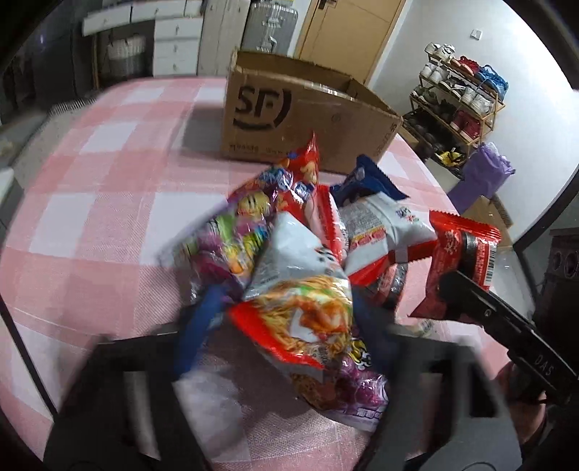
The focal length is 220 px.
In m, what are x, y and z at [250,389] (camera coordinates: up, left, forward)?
(-0.141, 0.028, 0.156)

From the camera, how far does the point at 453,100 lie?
134.8cm

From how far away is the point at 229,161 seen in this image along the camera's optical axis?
1.048ft

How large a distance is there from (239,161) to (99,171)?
0.228 m

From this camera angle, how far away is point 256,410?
0.145 meters

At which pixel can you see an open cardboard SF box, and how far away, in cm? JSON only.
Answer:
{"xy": [289, 120], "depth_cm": 27.8}

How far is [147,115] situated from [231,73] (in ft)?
0.839

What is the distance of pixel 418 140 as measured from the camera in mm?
1684

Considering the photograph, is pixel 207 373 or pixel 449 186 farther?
pixel 449 186

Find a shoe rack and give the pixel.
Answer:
(456,105)

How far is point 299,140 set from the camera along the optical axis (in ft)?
1.014

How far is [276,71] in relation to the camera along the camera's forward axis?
1.191 feet

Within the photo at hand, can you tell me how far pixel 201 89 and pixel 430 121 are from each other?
215.3cm

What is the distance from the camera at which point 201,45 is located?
1325 mm

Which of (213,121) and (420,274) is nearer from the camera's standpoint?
(420,274)

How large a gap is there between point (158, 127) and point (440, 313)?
18.70 inches

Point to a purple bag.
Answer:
(481, 174)

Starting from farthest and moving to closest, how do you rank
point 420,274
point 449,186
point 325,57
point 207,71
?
1. point 325,57
2. point 207,71
3. point 449,186
4. point 420,274

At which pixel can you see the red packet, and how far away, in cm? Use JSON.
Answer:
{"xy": [460, 264], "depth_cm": 12.5}

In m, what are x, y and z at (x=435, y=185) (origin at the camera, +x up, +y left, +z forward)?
(0.110, -0.398, 0.473)

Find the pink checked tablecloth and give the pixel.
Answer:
(90, 180)

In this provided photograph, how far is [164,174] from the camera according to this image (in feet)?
0.899
